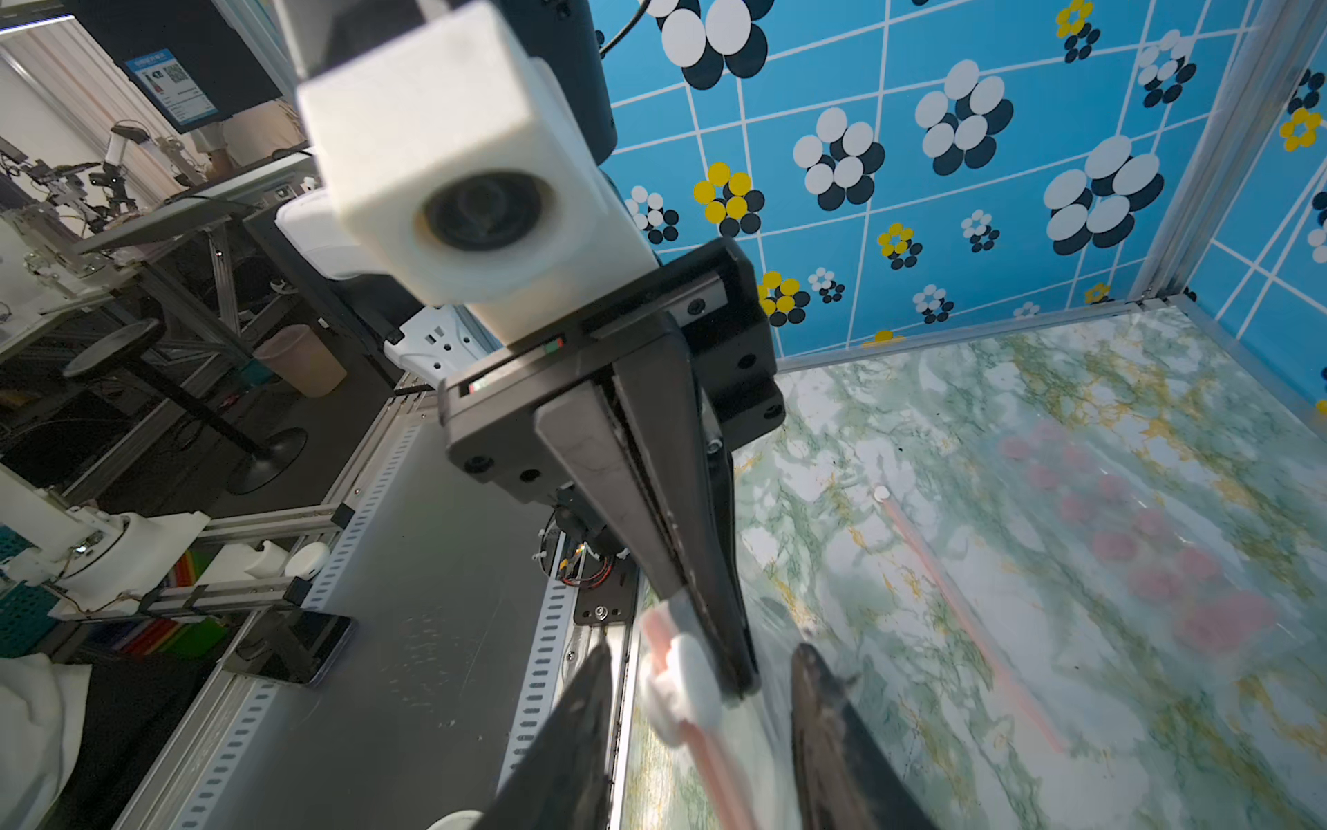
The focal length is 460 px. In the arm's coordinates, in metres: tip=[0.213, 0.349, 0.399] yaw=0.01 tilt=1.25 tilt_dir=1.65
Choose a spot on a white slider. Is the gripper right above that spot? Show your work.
White slider: at (680, 690)
Going straight down, the gripper lands at: (692, 670)
Error right in the image: about -0.001 m
Error up in the image: about -0.005 m
Image right, in the arm's axes = (cos(yaw), sin(yaw)) = (cos(0.01), sin(0.01)) = (1.000, 0.010)
Image up, in the arm's axes = (-sin(yaw), cos(yaw)) = (-0.010, 1.000)
Move = error right * image right + error up * image up = -0.001 * (1.000, 0.010) + (-0.005) * (-0.010, 1.000) = (-0.001, -0.005) m
Target = tip + move = (0.213, 0.349) + (-0.001, -0.005) = (0.212, 0.344) m
Length of the move = sqrt((-0.001)^2 + (-0.005)^2) = 0.005 m
Lined up (within 0.02 m)? 0.005 < 0.02, so yes
